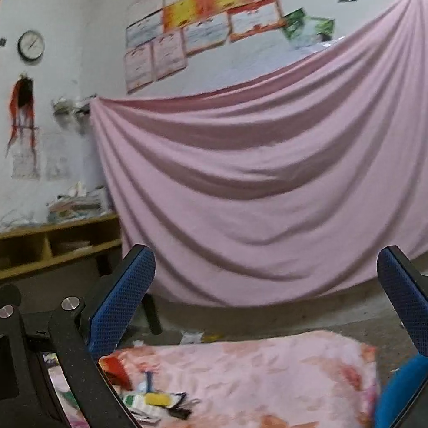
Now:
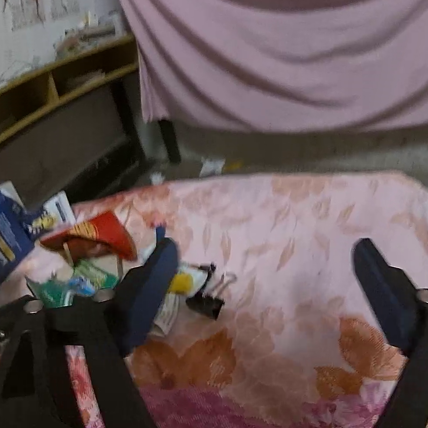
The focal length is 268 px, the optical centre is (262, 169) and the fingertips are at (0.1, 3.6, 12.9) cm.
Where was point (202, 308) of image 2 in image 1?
[177, 414]
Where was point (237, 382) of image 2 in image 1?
out of view
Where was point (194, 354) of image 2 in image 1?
out of view
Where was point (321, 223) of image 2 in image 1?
[256, 369]
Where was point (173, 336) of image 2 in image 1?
[158, 427]
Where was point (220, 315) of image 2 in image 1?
[189, 418]
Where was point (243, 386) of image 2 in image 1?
out of view
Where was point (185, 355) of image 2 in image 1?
out of view
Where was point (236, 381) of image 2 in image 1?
out of view
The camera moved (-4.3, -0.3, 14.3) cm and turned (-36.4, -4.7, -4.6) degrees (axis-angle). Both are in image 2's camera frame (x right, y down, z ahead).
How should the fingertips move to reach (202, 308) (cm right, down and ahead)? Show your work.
Same point in image 1: (177, 414)
Lens distortion: too large to triangulate
Depth ≈ 16.7 cm
Right of the camera ≈ -4.2 cm
Down from the camera ≈ 9.8 cm
From the fingertips = (right, down, depth) - fingertips = (-4.2, 9.8, 16.7) - (0.1, 3.6, 12.9) = (-4.3, 6.2, 3.8) cm
Is that point where the fingertips would close? no
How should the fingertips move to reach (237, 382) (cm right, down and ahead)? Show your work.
Same point in image 1: out of view, so can't triangulate
Depth ≈ 11.5 cm
Right of the camera ≈ -1.4 cm
Down from the camera ≈ 12.0 cm
From the fingertips = (right, down, depth) - fingertips = (-1.4, 12.0, 11.5) - (0.1, 3.6, 12.9) = (-1.5, 8.4, -1.4) cm
Is that point where the fingertips would close? no
